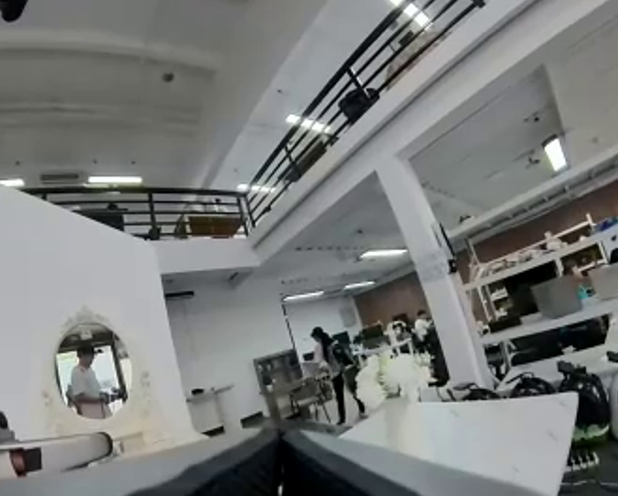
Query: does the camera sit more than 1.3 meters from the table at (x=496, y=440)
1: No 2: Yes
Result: 1
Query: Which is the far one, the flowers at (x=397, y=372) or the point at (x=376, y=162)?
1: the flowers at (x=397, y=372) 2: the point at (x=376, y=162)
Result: 2
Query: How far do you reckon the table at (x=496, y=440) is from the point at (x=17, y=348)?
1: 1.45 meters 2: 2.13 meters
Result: 2
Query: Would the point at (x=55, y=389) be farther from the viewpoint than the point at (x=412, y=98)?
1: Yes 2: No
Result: 2
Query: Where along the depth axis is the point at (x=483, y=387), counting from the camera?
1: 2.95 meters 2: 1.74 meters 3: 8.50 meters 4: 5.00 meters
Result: 2
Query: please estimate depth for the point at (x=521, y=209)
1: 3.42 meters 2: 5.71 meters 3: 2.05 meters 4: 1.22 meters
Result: 3
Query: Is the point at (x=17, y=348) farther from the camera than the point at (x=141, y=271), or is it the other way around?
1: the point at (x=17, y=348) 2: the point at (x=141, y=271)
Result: 2
